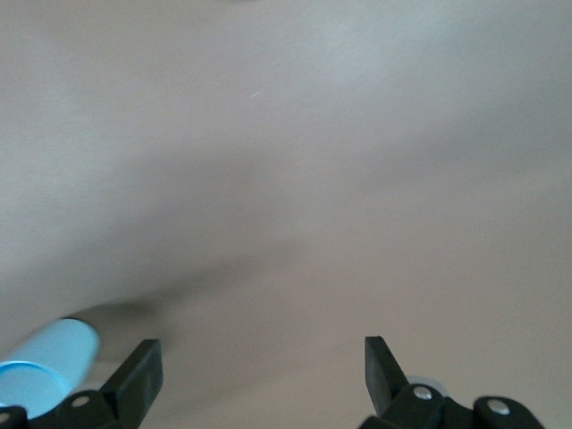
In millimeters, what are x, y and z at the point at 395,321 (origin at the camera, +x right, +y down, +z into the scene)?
(127, 125, 410)

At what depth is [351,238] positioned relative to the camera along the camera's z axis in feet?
1.23

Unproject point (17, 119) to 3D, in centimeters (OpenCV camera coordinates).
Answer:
(-24.6, -8.8, 31.1)

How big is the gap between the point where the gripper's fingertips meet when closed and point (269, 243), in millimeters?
205

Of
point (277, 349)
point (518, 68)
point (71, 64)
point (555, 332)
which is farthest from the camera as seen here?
point (555, 332)

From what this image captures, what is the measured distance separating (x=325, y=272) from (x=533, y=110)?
10.69 inches

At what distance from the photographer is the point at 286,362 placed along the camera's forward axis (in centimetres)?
41.2

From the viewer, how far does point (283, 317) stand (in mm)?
394

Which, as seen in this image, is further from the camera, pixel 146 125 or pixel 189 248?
pixel 189 248

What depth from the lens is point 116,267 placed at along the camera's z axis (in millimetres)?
358

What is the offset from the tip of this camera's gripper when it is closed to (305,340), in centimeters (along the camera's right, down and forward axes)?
(3.1, 8.6, 24.2)

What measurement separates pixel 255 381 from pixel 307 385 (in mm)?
65

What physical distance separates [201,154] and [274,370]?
267 millimetres

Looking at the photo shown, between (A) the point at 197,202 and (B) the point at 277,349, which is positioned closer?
(A) the point at 197,202

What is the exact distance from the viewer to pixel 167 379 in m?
0.40

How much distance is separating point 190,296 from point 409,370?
286mm

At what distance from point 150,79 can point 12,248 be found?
0.719 feet

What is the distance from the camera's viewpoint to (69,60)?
0.988 ft

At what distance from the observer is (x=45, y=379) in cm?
28.5

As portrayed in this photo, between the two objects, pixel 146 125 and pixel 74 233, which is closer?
pixel 146 125

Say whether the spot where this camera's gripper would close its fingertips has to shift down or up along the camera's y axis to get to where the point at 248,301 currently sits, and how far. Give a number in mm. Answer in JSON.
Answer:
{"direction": "down", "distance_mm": 35}

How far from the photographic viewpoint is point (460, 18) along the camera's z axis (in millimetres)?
321

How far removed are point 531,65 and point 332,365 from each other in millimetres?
389

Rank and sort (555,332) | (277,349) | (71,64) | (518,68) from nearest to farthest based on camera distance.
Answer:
1. (71,64)
2. (518,68)
3. (277,349)
4. (555,332)

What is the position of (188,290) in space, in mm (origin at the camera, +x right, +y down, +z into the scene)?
(-108, 81, 373)

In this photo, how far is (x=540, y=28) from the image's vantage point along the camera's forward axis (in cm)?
33.0

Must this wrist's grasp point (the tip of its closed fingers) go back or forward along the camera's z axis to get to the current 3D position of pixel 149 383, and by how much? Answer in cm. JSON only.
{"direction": "back", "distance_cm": 2.9}
